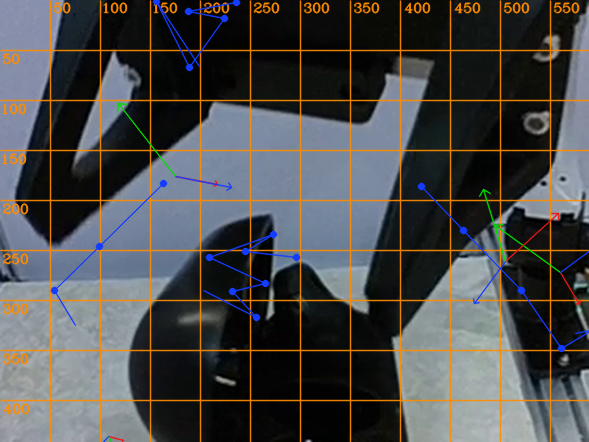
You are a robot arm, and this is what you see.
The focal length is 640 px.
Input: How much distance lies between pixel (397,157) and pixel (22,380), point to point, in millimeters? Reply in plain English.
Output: Estimated: 540 mm.
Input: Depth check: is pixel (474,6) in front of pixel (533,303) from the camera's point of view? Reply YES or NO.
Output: YES
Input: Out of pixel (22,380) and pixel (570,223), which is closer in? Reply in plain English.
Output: Pixel (570,223) is nearer.
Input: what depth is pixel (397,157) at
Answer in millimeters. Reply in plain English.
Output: 814 mm or so.
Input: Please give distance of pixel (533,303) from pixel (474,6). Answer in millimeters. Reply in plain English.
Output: Around 573 mm.
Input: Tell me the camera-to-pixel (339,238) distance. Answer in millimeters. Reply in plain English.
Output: I'd estimate 874 mm.
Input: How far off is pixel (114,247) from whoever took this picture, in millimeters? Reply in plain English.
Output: Estimated at 925 mm.
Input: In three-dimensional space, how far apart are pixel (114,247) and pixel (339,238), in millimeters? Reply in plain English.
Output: roughly 333 mm
